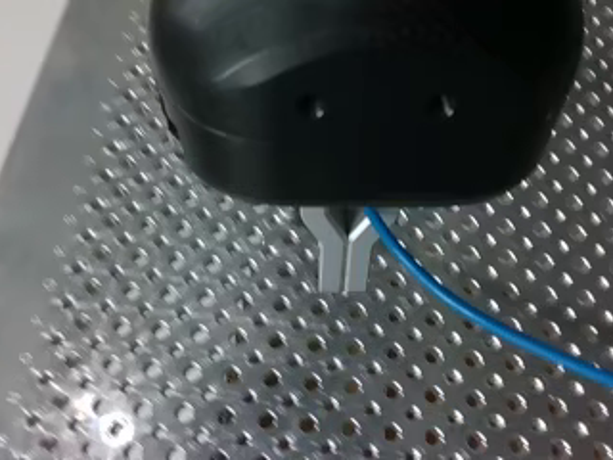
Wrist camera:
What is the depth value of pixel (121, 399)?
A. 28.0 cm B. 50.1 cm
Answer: A
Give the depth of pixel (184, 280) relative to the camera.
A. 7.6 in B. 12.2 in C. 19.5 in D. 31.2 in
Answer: B
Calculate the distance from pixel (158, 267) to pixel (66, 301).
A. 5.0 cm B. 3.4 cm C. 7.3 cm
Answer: A
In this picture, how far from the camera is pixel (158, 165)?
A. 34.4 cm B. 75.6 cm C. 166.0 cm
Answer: A
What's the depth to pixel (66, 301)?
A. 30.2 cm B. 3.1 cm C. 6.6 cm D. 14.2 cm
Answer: A
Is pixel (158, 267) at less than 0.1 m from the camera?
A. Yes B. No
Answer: B
